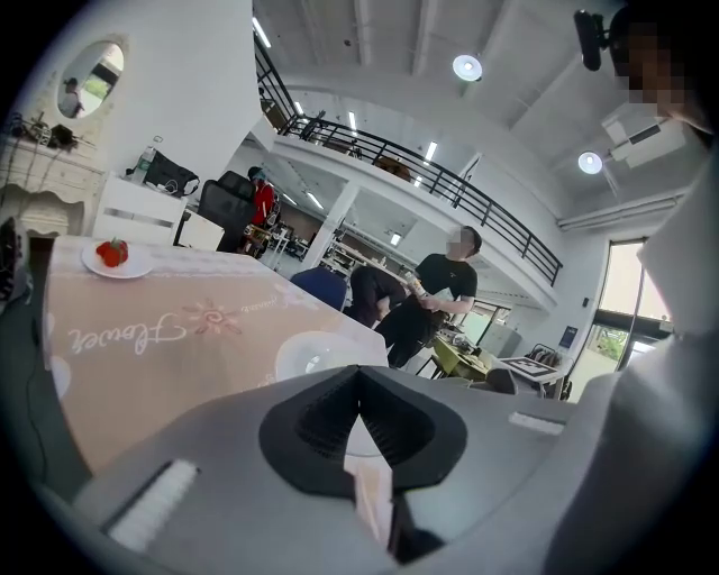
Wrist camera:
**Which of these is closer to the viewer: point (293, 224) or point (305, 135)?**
Point (305, 135).

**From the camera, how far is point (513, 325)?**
Around 344 centimetres.

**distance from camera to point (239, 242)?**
Around 129 centimetres.

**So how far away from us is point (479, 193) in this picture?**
Around 282 centimetres.

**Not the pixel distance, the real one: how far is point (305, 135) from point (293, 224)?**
Around 269 centimetres.

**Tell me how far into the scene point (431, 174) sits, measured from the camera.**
Around 298 centimetres.

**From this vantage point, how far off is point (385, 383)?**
Around 8 centimetres.

